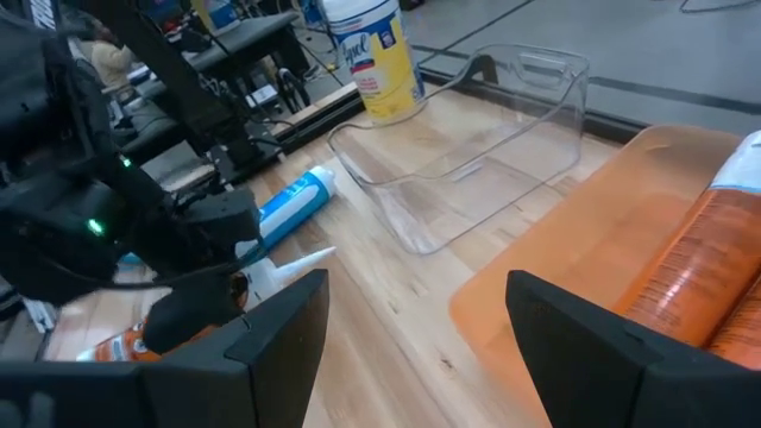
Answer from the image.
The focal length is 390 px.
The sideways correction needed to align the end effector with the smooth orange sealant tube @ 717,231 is 131 millimeters to the right.
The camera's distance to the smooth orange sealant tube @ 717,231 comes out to 162 millimeters.
